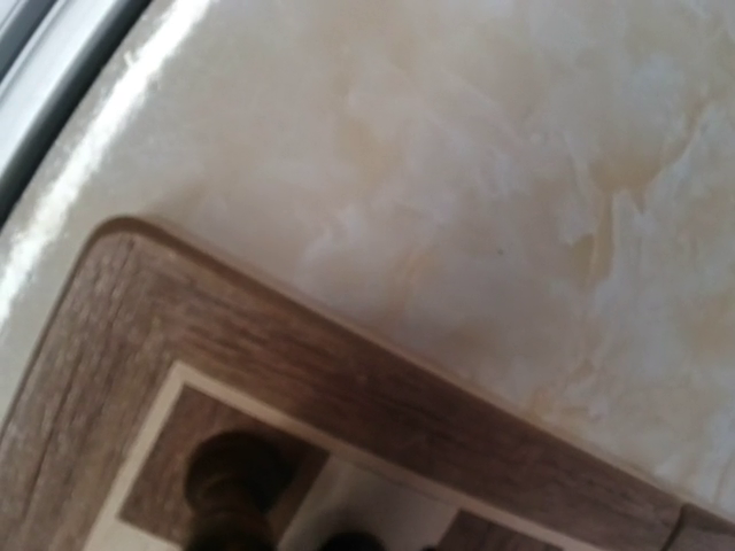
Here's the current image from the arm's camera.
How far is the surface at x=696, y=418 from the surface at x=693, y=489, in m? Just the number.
0.024
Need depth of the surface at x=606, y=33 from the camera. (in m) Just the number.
0.134
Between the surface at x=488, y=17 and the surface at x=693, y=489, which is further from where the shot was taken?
surface at x=693, y=489
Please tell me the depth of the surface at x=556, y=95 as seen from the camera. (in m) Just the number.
0.134
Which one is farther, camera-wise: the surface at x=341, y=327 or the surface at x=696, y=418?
surface at x=696, y=418
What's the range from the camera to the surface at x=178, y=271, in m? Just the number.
0.098
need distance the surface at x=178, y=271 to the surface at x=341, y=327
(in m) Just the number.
0.031
